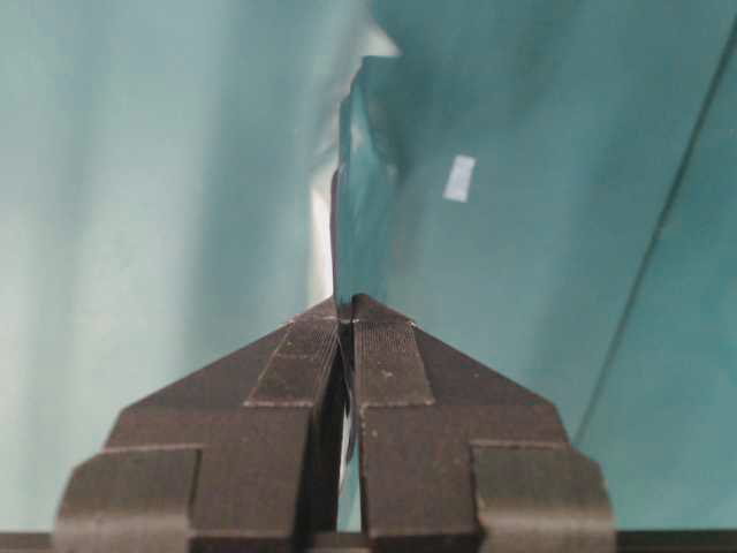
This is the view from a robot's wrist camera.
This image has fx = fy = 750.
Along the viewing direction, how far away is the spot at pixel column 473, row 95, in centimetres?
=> 29.5 cm
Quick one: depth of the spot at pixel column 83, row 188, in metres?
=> 0.306 m
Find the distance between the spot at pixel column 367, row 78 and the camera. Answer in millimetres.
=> 291 mm
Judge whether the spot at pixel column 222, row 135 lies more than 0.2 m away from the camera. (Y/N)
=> Y
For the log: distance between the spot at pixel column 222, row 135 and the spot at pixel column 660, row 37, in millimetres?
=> 175 mm
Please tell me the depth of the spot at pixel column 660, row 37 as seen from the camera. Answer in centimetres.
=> 28.9 cm
